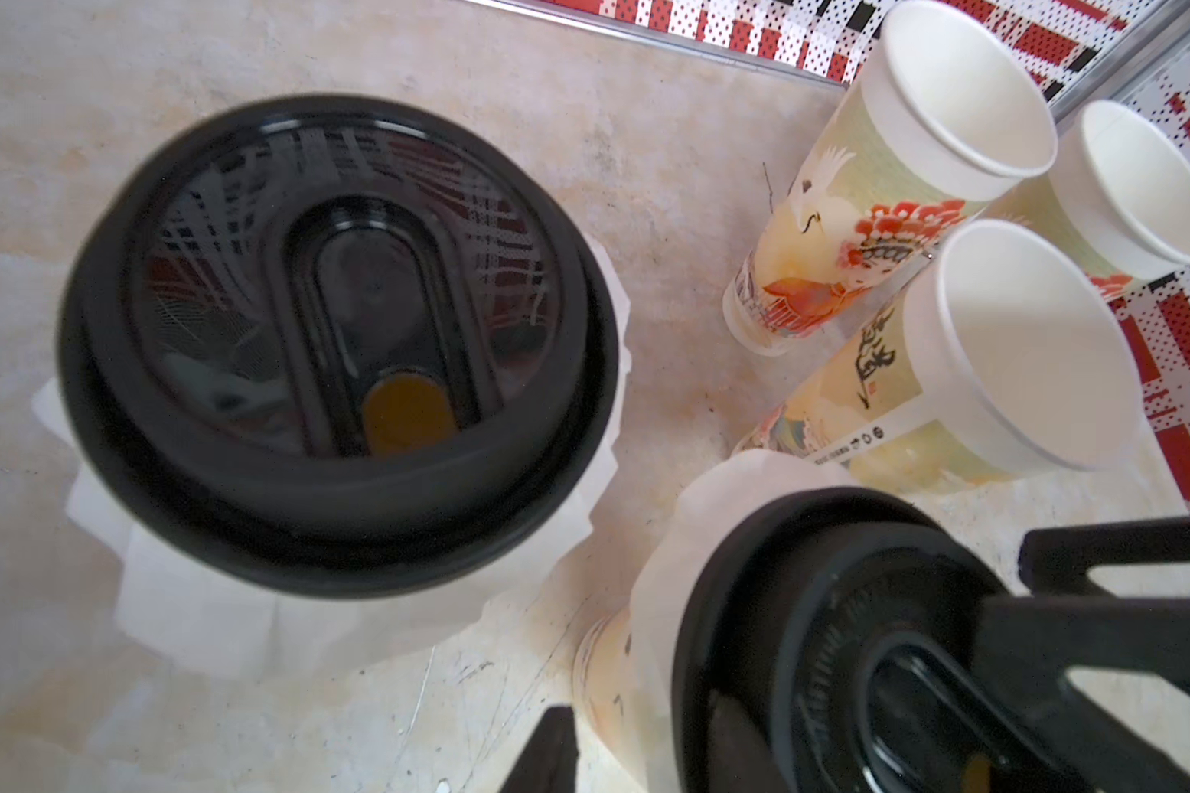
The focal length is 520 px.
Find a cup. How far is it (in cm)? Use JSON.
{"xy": [939, 131], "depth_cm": 19.4}
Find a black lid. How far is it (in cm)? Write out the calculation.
Position in the image: (388, 281)
Endpoints: (192, 554), (487, 146)
Size in pixels = sqrt((487 - 192)^2 + (554 - 146)^2) = 503 px
Physical size: about 7.9 cm
Depth = focal length * physical size / size in pixels = 520 * 7.9 / 503 = 8.2 cm
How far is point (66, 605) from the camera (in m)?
0.200
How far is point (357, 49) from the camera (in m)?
0.326
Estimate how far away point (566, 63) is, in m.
0.382
